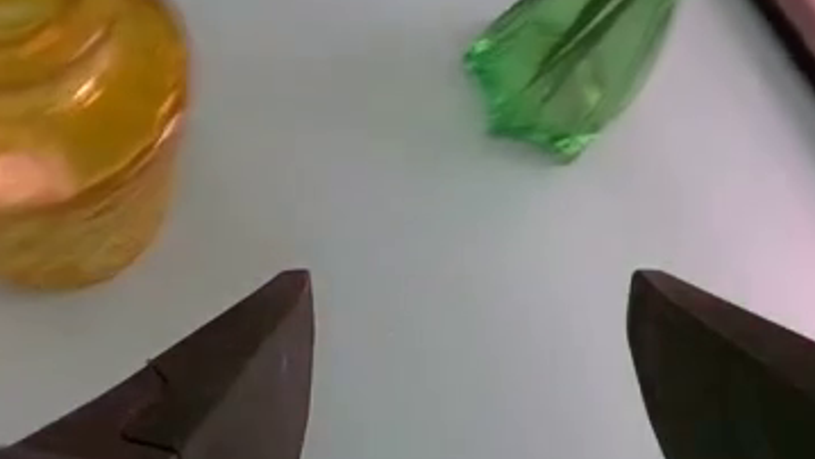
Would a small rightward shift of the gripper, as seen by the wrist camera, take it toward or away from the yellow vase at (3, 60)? away from
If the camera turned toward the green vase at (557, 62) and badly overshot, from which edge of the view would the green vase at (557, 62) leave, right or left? left
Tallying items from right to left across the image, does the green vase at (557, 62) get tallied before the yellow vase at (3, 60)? yes
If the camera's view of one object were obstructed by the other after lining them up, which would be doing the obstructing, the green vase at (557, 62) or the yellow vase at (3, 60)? the yellow vase
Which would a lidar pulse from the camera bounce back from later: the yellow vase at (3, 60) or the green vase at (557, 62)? the green vase
